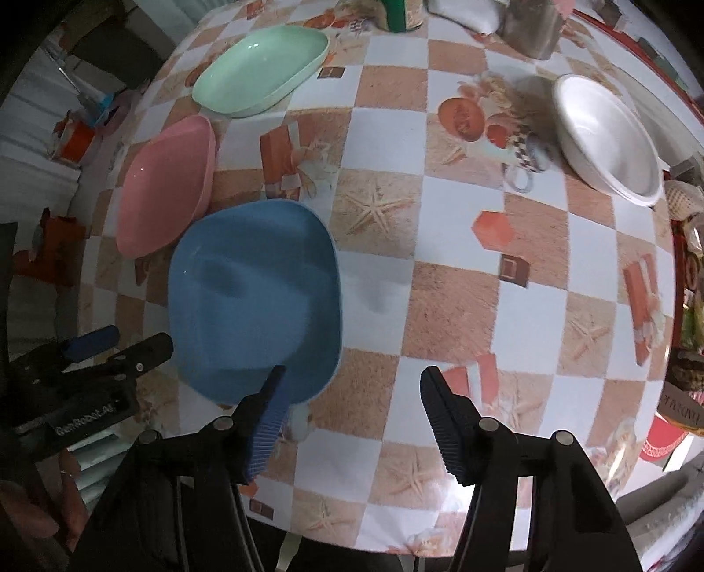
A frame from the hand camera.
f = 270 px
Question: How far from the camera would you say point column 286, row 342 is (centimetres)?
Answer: 18.7cm

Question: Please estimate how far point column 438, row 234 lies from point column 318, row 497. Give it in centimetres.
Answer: 22.6cm

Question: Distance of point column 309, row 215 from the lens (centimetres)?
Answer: 16.7cm

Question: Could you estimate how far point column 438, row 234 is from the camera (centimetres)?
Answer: 17.5cm

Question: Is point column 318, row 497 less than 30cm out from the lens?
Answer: yes

